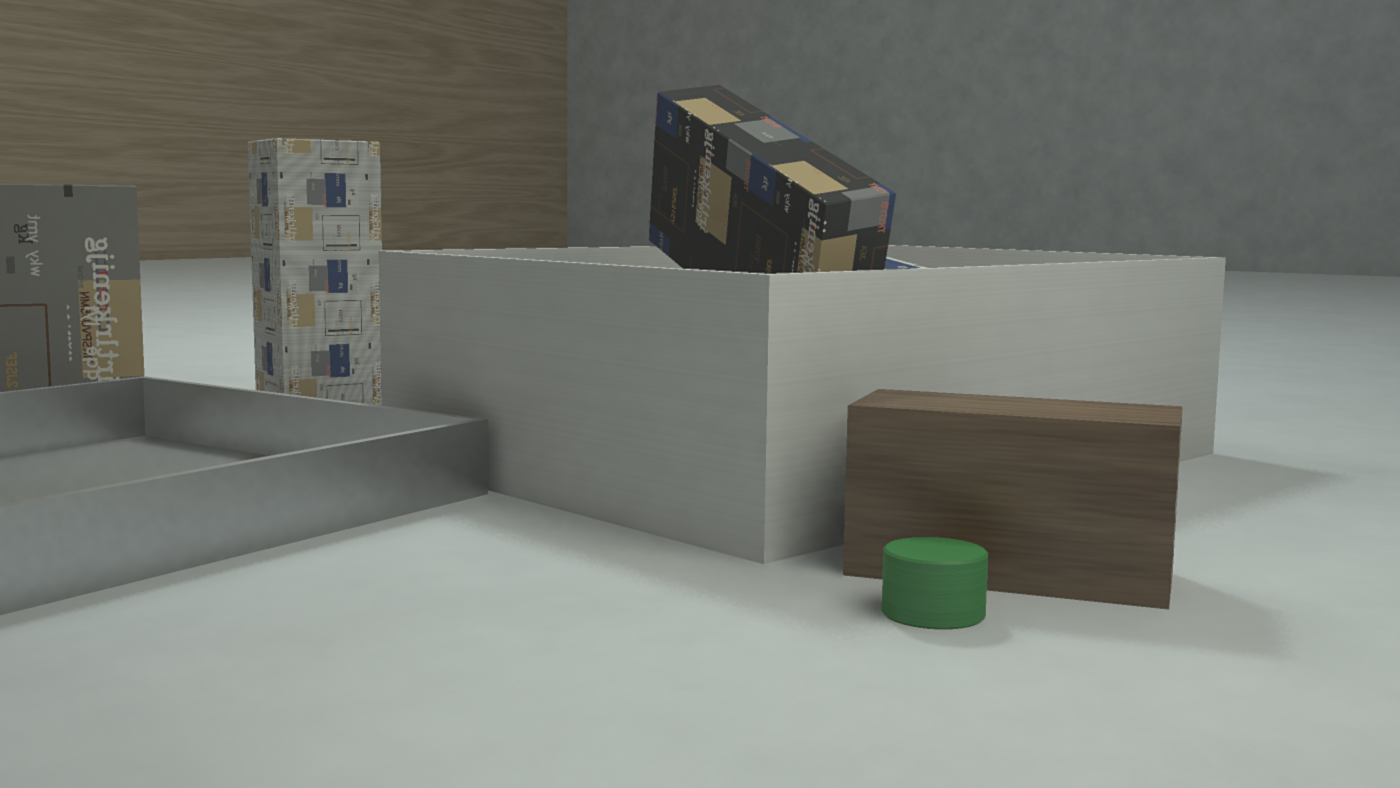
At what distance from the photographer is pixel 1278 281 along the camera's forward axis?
116.26 inches

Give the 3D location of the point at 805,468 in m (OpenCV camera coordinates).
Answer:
(0.045, 0.032, 0.586)

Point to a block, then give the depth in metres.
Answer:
(1019, 489), 0.530 metres

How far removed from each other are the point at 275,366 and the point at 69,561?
445mm

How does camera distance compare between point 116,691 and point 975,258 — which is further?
point 975,258

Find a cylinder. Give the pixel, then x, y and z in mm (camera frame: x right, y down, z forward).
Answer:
(934, 583), at (82, 67, 486)

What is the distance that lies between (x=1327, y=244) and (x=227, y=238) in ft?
8.856

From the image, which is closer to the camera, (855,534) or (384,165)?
(855,534)

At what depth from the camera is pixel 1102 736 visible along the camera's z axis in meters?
0.392

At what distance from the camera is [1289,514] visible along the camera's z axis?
2.236 ft

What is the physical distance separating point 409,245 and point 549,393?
3.449m

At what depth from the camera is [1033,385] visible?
0.702 metres

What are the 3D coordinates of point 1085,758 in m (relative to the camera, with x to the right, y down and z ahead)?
(0.105, 0.099, 0.376)

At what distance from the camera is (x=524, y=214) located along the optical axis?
4411 millimetres

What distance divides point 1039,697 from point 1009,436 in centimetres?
13.2

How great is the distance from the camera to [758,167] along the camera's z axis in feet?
2.166

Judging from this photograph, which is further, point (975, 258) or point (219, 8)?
point (219, 8)

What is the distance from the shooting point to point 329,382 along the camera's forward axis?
949mm

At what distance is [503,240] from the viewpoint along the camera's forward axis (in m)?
4.339
